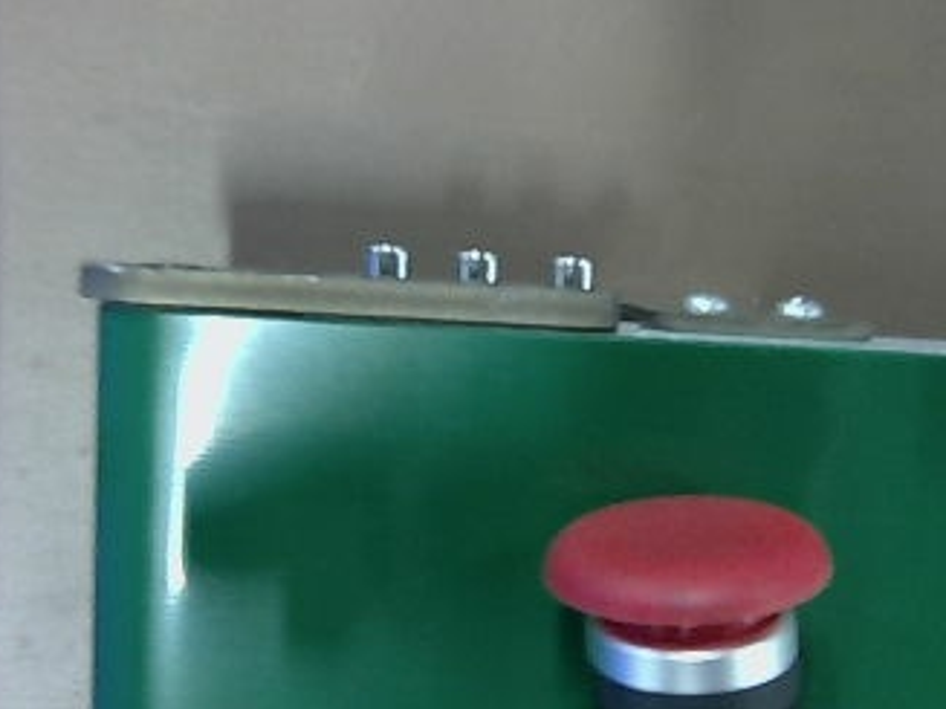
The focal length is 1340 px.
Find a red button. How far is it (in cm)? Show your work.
Position in the image: (678, 571)
Edges: (545, 570), (831, 570)
Size in pixels = 831 − 545 = 286 px
Actual size ≈ 4.4 cm
Depth = focal length × actual size / size in pixels = 1340 × 4.4 / 286 = 20.6 cm
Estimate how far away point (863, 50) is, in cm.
26.6
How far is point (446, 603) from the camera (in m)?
0.210
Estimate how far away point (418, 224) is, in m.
0.269
